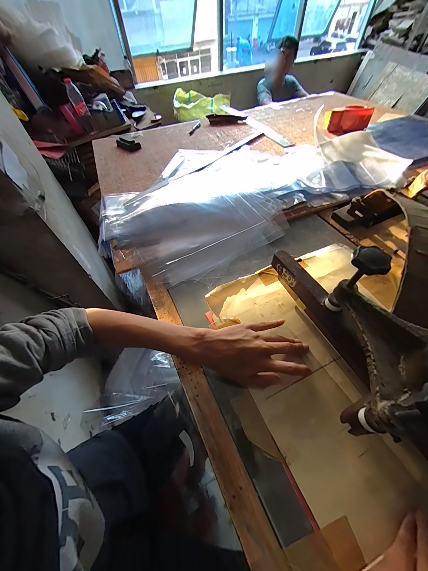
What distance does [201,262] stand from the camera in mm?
436

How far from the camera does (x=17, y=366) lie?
228mm

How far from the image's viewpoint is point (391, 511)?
225mm

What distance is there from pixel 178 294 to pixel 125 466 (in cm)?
33.3

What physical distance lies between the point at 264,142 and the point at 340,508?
90.3 centimetres

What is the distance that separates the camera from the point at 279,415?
27.9 centimetres

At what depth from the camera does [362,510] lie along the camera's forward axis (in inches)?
8.91

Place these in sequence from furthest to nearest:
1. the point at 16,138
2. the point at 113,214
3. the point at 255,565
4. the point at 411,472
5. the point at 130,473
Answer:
the point at 16,138, the point at 113,214, the point at 130,473, the point at 411,472, the point at 255,565

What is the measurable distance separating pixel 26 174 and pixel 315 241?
2.697 ft

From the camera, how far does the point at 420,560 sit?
187 mm

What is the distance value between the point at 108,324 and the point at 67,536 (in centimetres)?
21.5

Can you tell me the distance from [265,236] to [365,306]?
26.8 centimetres

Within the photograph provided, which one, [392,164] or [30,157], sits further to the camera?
[30,157]

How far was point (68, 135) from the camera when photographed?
1110mm

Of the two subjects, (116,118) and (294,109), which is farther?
(116,118)

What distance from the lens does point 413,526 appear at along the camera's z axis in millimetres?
211

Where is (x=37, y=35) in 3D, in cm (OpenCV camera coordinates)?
(-83.5, -117.8, 100.3)

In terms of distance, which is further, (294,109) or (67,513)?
(294,109)

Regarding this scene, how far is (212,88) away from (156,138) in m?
1.57

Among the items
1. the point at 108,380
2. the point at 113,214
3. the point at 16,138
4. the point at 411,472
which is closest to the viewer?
the point at 411,472

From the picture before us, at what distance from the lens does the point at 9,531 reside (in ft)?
0.42

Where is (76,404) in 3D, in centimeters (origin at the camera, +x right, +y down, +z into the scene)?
(-52.7, 45.6, 81.2)

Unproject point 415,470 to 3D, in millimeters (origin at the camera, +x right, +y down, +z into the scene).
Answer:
(230, 211, 242)
